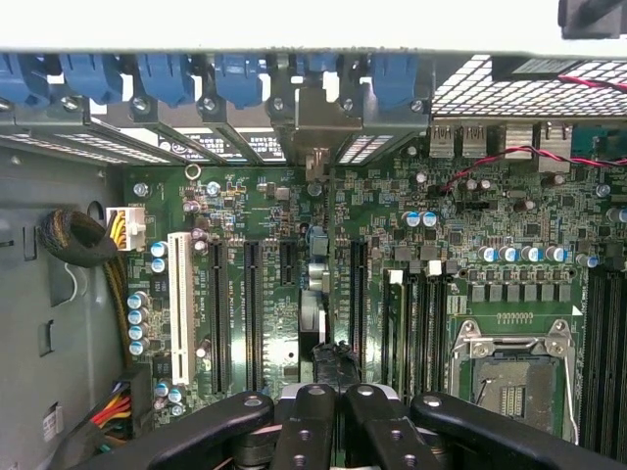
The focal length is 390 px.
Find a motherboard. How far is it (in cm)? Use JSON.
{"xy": [456, 291], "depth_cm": 22.8}
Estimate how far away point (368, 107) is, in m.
0.114
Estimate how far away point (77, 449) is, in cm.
17.1
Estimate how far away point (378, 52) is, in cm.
7.5
